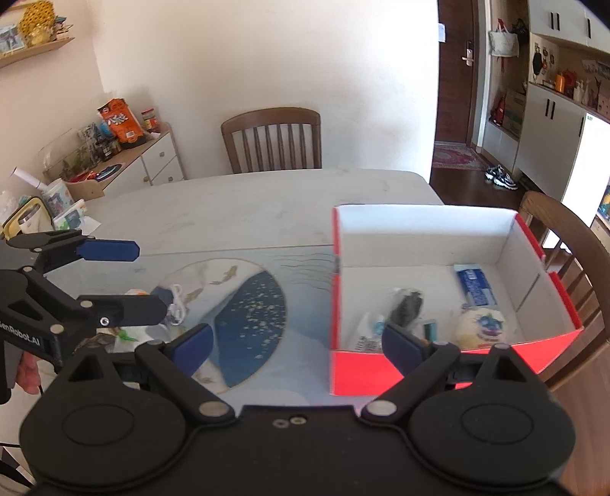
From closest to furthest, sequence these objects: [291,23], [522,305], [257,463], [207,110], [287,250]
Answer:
[257,463], [522,305], [287,250], [291,23], [207,110]

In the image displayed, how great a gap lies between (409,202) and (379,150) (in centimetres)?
82.4

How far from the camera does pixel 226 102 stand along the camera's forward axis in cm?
111.2

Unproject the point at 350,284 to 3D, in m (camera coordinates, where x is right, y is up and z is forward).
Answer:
(0.073, -0.033, 0.398)

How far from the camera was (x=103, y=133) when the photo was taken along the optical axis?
3.354ft

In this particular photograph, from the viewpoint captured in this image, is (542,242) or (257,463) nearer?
(257,463)

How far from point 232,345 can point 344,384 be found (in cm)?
15.6

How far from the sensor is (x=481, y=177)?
6.820 ft

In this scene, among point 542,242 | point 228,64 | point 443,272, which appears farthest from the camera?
point 228,64

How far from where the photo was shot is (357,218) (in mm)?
362

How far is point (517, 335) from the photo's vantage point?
0.957ft

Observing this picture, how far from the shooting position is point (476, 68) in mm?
1938

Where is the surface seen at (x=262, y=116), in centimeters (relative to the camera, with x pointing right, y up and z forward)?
(-16.1, 62.4, 111.6)

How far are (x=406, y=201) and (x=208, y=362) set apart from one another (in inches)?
18.30

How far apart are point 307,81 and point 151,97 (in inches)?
29.41

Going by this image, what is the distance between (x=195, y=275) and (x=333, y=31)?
1.092 m

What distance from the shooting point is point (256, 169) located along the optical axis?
1.310m

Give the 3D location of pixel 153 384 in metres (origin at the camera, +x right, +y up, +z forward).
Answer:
(-0.041, -0.035, 0.067)

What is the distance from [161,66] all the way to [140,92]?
0.176 m

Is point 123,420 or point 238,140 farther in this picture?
point 238,140

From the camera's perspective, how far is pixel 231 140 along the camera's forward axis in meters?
1.176

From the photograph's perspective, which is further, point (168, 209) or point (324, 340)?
point (168, 209)

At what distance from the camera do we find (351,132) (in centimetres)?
119.3
